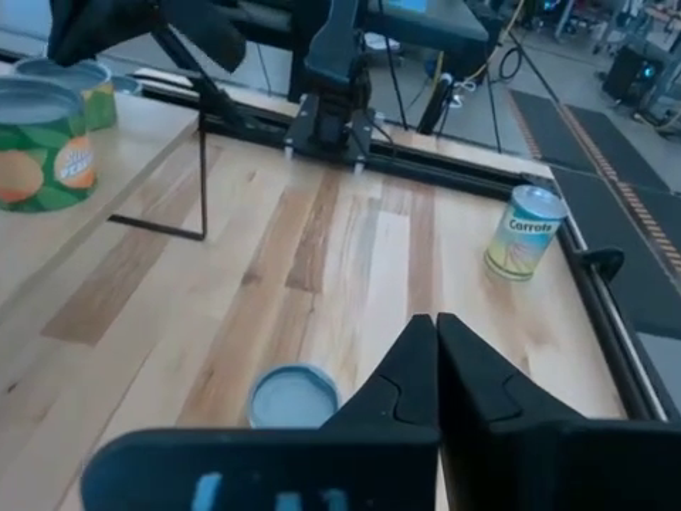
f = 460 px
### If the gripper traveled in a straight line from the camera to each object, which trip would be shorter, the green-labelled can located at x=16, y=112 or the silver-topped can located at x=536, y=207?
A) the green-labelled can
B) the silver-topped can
A) the green-labelled can

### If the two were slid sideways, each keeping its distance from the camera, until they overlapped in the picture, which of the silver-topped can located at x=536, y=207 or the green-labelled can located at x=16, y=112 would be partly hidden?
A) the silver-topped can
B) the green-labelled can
A) the silver-topped can

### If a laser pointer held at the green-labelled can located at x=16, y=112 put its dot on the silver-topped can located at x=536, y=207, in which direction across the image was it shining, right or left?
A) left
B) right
B) right

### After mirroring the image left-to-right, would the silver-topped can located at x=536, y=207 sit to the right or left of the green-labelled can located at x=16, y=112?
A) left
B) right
A) left

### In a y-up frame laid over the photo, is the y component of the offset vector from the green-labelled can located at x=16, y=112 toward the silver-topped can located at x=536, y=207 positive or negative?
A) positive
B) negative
B) negative

